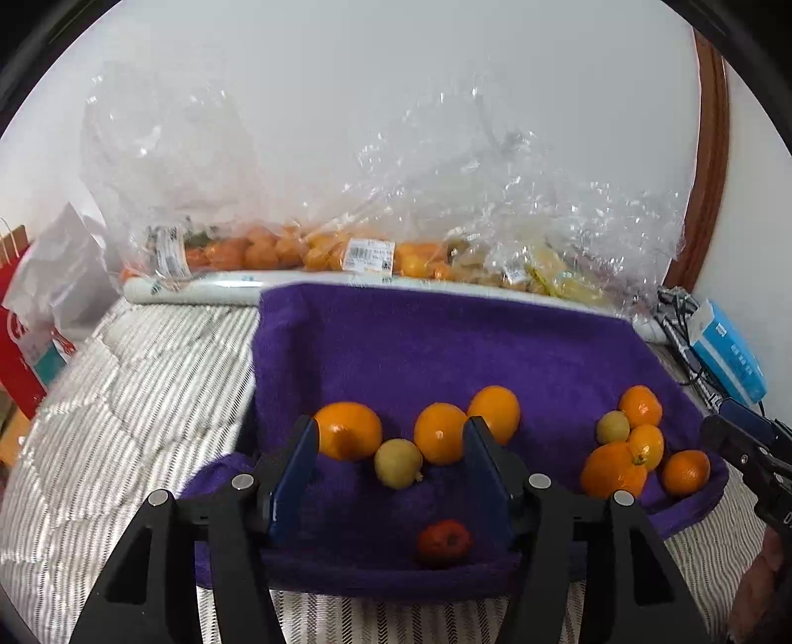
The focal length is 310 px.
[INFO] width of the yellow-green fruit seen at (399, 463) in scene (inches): 1
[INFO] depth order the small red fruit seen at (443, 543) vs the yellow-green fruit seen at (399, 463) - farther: yellow-green fruit
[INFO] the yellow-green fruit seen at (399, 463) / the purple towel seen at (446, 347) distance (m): 0.12
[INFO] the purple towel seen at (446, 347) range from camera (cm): 24
